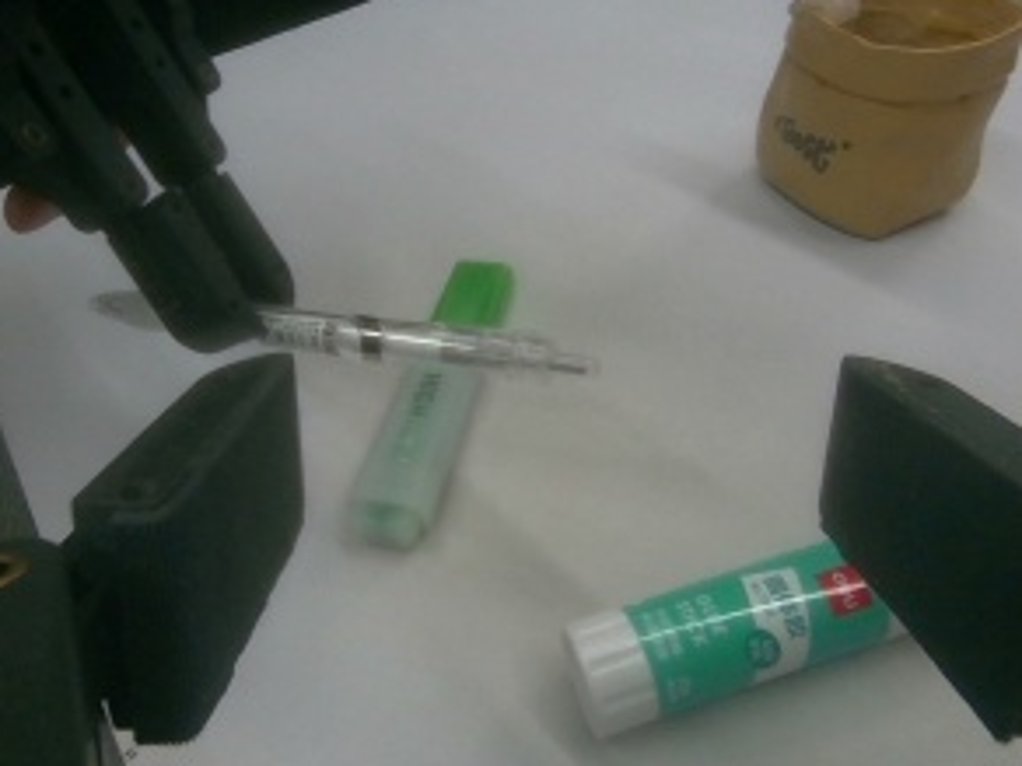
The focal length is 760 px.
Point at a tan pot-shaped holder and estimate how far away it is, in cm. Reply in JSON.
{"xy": [887, 92], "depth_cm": 25.8}
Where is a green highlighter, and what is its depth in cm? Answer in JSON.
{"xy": [428, 403], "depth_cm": 24.1}
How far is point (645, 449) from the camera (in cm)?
23.7
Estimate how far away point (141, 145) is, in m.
0.202
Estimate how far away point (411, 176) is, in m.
0.364
